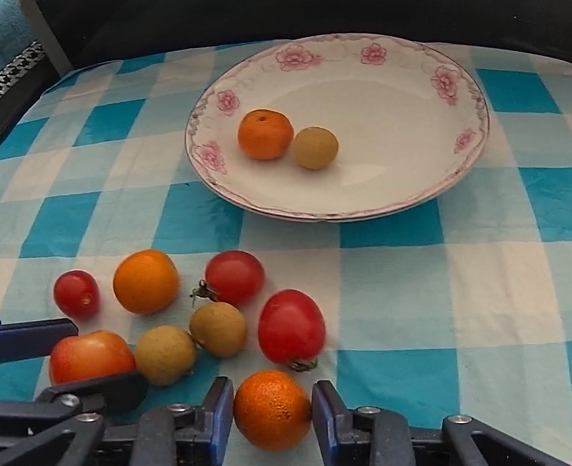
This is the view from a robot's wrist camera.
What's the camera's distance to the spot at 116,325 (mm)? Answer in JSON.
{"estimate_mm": 214}
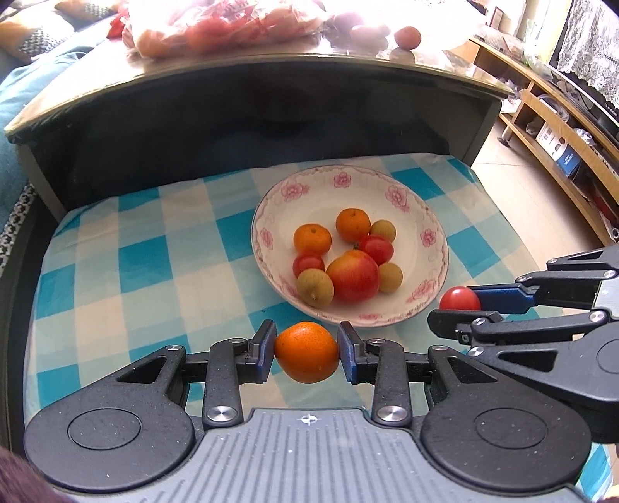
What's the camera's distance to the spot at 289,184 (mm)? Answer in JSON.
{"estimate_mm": 285}
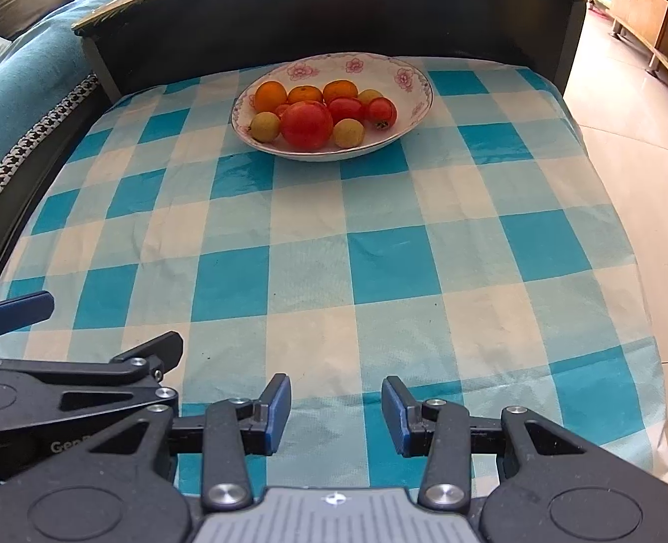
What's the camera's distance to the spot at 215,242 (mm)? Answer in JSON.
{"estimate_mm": 273}
